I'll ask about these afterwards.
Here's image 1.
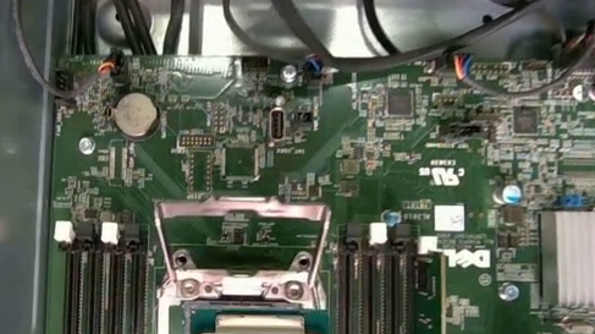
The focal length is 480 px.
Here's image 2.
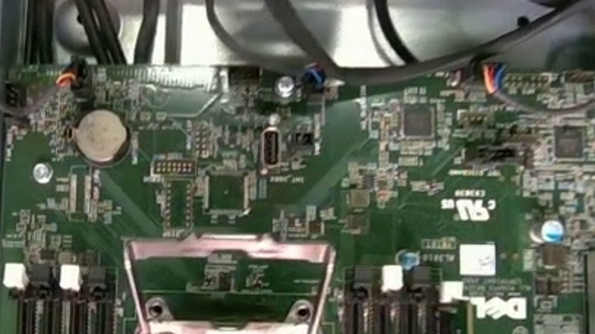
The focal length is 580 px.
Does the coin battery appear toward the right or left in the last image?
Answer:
left
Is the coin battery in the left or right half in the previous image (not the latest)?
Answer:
left
